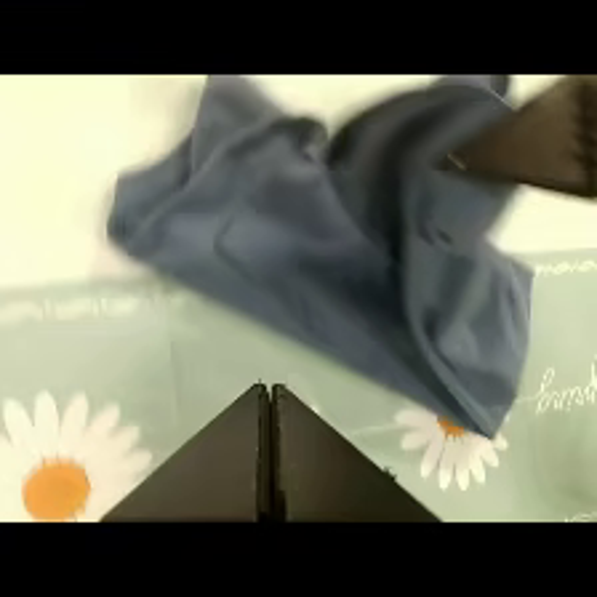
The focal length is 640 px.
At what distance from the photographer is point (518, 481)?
541mm

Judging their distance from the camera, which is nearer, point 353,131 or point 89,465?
point 89,465

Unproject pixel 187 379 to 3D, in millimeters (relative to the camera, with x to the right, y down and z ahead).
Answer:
(-60, 47, 427)

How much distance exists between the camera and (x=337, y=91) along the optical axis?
52.0 centimetres

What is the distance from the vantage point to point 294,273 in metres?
0.479

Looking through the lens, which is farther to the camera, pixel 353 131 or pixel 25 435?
pixel 353 131

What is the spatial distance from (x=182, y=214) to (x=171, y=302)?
0.205 ft

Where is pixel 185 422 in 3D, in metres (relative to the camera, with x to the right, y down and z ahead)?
(-0.061, 0.074, 0.420)

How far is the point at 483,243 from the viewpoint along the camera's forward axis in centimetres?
56.9

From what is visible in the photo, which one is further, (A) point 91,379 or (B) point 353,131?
(B) point 353,131

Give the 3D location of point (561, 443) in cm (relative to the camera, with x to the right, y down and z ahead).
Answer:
(25.3, 12.1, 57.2)

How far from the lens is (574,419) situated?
585 mm

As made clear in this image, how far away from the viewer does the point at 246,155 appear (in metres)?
0.467

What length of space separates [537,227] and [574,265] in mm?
57

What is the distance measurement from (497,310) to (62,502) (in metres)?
0.386

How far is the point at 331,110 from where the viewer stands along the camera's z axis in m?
0.515

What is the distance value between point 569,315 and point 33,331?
1.567ft

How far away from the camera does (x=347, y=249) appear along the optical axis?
50.4 centimetres

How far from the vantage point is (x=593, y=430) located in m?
0.594

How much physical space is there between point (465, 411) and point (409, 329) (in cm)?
8.4

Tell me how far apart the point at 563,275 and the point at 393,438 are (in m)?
0.258
